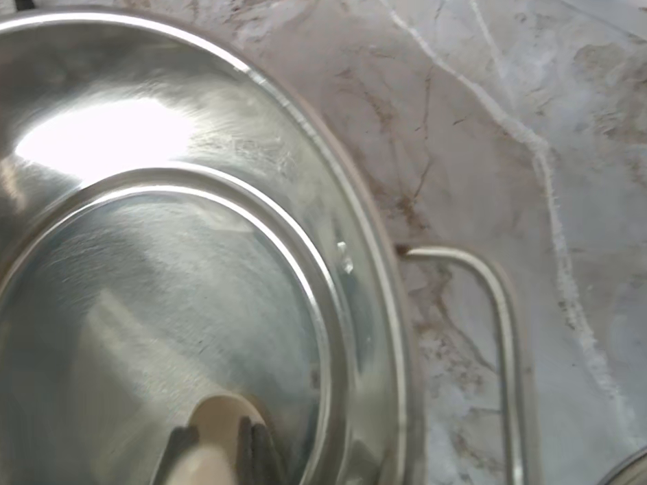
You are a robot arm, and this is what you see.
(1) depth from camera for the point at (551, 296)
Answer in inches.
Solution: Approx. 12.9 in
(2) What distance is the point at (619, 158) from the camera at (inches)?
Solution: Approx. 13.9 in
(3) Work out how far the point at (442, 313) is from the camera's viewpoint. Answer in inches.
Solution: Approx. 12.6 in
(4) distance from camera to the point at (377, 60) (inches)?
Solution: Approx. 14.2 in
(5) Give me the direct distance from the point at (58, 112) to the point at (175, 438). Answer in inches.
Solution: Approx. 7.5 in
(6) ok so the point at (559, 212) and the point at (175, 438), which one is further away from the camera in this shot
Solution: The point at (559, 212)
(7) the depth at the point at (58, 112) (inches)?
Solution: Approx. 8.3 in
